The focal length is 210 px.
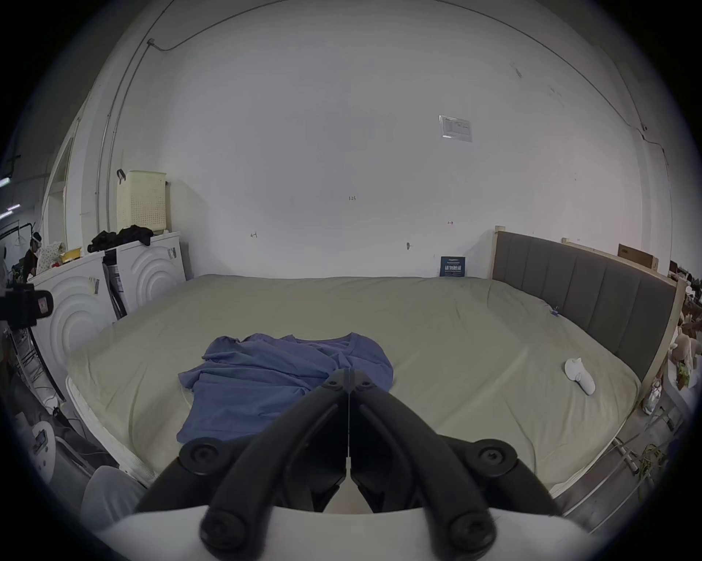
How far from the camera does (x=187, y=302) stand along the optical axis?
0.80 m

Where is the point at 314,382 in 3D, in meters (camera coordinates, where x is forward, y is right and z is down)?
(0.385, -0.074, 0.207)

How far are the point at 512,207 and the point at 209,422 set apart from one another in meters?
1.80

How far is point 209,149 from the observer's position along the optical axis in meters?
1.06

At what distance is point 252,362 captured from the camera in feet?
1.42

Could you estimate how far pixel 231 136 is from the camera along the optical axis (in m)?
1.04

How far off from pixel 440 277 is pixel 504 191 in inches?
31.00

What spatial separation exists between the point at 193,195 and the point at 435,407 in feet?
5.88

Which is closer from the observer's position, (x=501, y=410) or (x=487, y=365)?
(x=501, y=410)

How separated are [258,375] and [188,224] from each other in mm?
1468

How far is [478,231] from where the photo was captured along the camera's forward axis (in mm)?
1172

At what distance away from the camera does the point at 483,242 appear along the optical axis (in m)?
1.19

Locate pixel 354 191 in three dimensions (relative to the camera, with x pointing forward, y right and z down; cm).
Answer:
(114.3, 1.9, -52.3)

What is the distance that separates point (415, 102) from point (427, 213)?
75.0 cm

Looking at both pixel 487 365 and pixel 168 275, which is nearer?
pixel 487 365

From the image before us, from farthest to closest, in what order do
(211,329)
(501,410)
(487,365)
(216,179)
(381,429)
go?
(216,179) → (211,329) → (487,365) → (501,410) → (381,429)

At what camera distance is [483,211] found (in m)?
1.13

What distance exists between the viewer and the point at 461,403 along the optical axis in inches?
13.38

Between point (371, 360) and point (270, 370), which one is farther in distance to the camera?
point (371, 360)

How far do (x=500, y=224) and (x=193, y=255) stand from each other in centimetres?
223.4

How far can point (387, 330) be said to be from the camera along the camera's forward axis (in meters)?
0.63

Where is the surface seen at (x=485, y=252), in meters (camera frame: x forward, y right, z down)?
(1.207, 0.900, -0.194)

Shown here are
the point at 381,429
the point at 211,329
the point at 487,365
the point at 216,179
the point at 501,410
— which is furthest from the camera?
the point at 216,179
